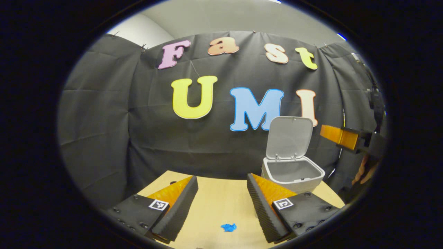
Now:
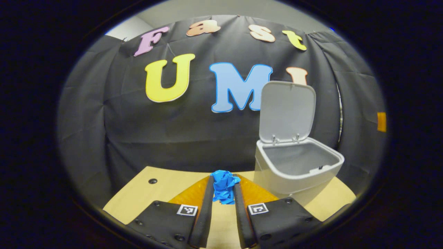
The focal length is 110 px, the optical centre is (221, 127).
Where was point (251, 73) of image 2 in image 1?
[265, 98]
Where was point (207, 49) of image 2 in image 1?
[228, 72]
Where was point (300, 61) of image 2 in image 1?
[310, 82]
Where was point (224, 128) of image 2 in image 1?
[239, 143]
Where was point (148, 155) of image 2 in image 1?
[170, 161]
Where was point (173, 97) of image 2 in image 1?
[198, 115]
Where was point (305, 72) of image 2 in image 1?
[313, 94]
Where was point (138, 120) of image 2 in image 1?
[163, 131]
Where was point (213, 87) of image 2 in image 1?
[232, 109]
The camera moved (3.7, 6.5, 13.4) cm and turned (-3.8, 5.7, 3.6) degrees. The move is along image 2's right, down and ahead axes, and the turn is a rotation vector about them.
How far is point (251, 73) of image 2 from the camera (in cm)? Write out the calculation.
In image 1: (265, 98)
Lens distortion: too large to triangulate
Estimated depth ≈ 55.0 cm
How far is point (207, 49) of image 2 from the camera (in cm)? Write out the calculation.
In image 1: (228, 72)
Lens distortion: too large to triangulate
Estimated depth ≈ 51.4 cm
